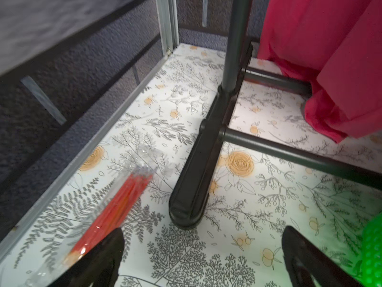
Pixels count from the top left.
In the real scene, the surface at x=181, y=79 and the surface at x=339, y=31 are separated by 26 cm, point to point.
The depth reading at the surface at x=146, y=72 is 42 cm.
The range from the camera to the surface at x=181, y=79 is 34 cm.
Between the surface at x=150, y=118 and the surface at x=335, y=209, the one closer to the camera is the surface at x=335, y=209.
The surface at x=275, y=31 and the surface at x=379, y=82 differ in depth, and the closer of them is the surface at x=379, y=82.
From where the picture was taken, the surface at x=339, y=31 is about 21 cm away.
